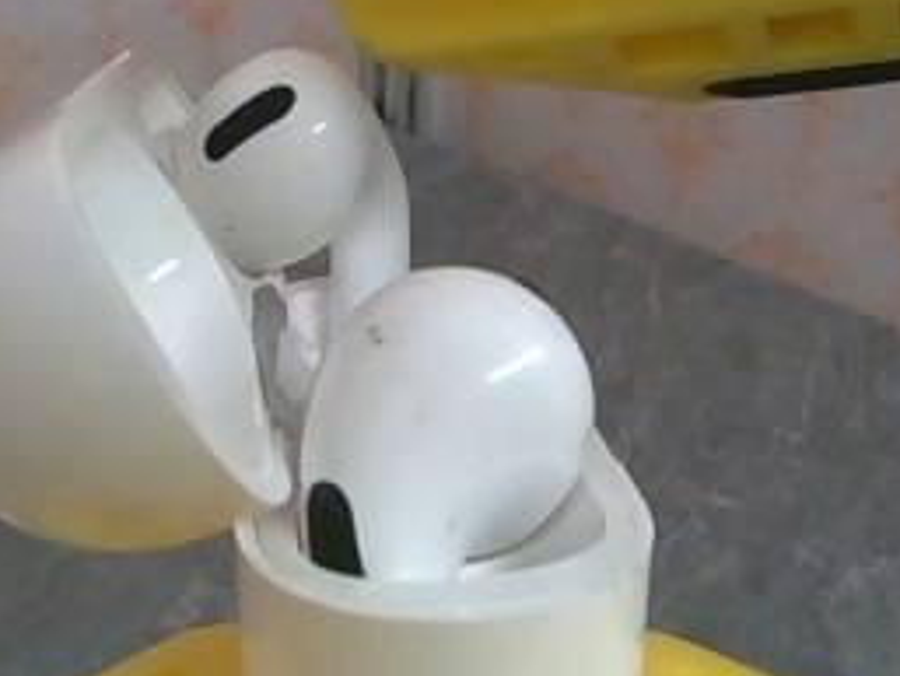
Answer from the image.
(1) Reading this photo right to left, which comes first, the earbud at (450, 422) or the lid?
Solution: The earbud
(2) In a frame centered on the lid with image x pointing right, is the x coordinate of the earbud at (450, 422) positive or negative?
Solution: Positive
